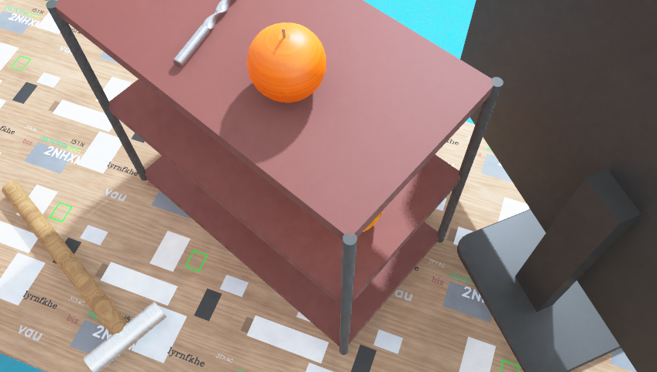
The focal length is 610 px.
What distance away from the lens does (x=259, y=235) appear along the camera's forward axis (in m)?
0.688

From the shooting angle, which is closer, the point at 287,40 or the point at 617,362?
the point at 287,40

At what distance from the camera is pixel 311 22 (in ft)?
1.996

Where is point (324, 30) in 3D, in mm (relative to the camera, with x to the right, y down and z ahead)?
(-4, -154, 603)

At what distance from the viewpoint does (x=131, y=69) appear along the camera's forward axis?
23.13 inches

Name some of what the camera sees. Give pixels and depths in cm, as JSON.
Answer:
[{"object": "monitor", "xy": [547, 149], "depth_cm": 69.9}, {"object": "hammer", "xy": [85, 286], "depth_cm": 81.7}]

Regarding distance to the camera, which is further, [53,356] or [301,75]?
[53,356]

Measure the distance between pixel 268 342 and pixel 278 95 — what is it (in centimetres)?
40.0

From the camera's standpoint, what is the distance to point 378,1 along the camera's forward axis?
2.200 metres

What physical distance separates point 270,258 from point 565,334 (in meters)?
0.406

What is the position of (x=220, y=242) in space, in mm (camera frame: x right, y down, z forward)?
(-156, 82, 873)

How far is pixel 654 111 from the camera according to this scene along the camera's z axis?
1.707 ft

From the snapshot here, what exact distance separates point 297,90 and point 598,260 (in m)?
0.400

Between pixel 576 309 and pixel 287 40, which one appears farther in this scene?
pixel 576 309

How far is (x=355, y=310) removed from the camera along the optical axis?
809 millimetres

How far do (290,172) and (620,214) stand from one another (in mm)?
321

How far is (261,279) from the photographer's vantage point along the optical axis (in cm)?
84.7

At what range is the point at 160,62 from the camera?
584mm
